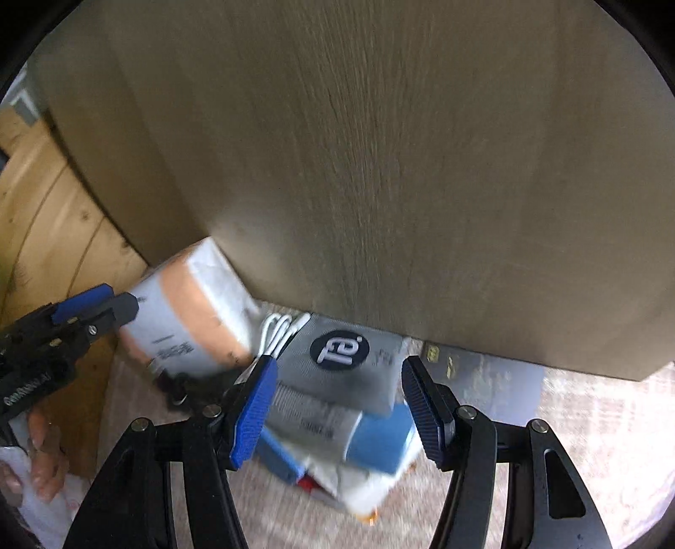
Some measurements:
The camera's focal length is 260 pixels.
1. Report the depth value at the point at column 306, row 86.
The camera's distance to the point at column 306, row 86 comes out to 66 mm.
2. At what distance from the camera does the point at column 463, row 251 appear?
Judging by eye, the point at column 463, row 251 is 103 mm from the camera.
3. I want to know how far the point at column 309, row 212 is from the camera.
In camera coordinates, the point at column 309, row 212 has a depth of 116 mm.
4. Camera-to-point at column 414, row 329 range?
The estimated depth of the point at column 414, row 329 from the camera is 154 mm.
